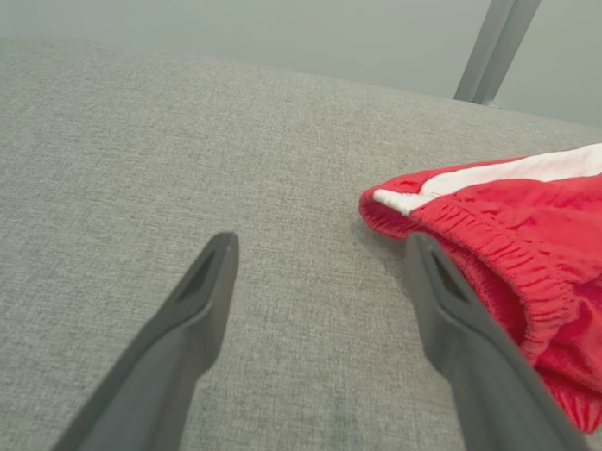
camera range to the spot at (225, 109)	0.271 m
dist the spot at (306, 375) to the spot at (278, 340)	0.017 m
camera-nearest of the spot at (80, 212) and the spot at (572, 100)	The spot at (80, 212)
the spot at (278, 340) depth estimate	0.157 m
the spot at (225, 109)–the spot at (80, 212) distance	0.117 m
